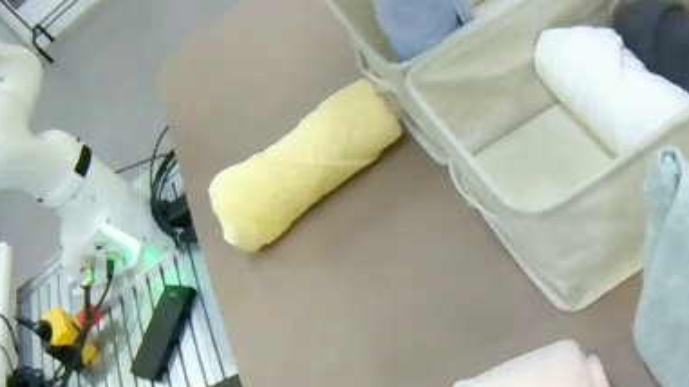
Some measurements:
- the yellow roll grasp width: 3.0 inches
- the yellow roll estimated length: 8.5 inches
